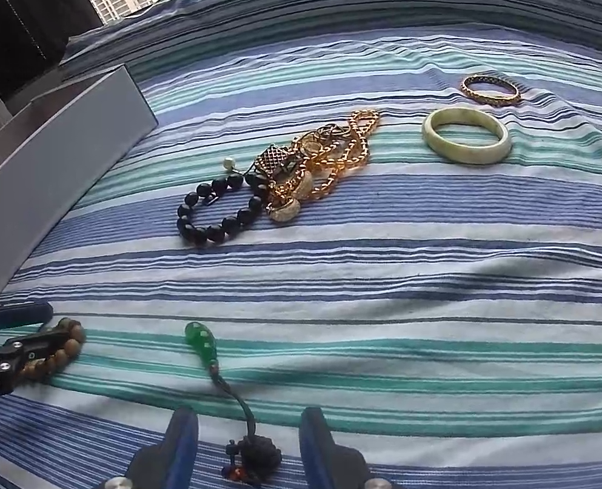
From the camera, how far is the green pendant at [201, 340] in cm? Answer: 20.1
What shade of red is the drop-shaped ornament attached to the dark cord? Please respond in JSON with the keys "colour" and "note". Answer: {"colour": "green", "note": "The drop-shaped ornament is green, not red."}
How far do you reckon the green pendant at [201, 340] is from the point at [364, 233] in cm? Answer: 11.9
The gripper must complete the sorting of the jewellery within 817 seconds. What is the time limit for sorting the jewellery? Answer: The time limit is 817 seconds.
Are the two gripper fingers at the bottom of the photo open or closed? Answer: Open.
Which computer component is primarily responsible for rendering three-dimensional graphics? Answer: The graphics processing unit (GPU).
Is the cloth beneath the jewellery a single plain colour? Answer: No, it is striped.
